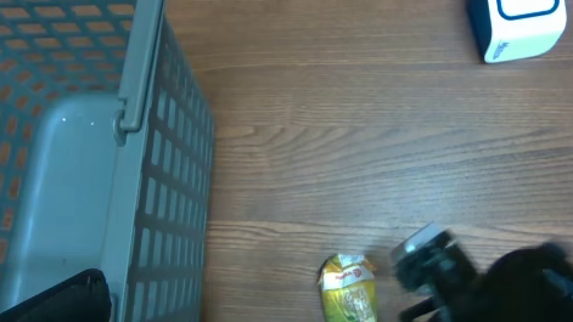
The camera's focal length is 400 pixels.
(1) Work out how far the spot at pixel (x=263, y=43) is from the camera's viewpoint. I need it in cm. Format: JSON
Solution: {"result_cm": 55.7}
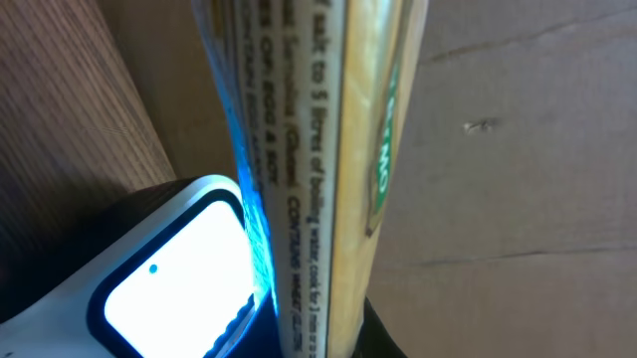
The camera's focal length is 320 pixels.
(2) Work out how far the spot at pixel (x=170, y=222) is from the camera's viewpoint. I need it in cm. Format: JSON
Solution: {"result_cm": 14.8}
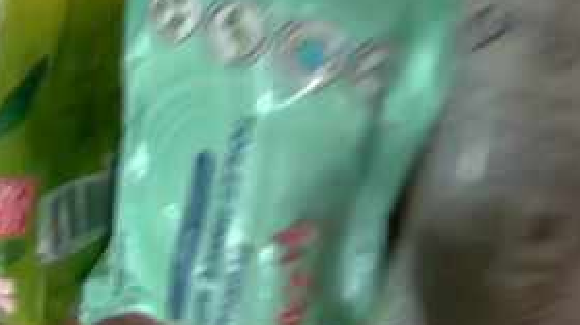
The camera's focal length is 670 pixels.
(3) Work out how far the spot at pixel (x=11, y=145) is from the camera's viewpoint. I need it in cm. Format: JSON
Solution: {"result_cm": 15.1}
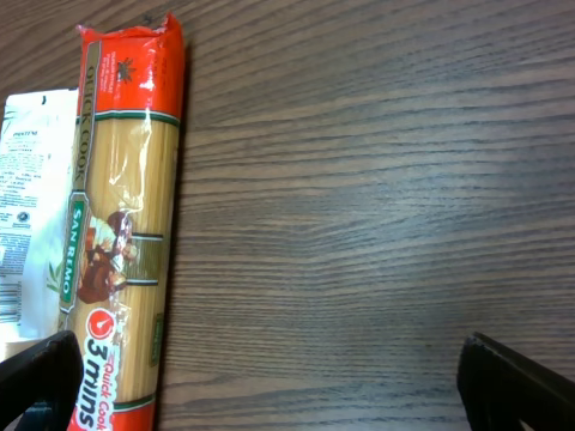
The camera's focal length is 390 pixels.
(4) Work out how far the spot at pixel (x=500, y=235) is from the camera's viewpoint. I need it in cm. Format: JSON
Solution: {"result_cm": 20.2}
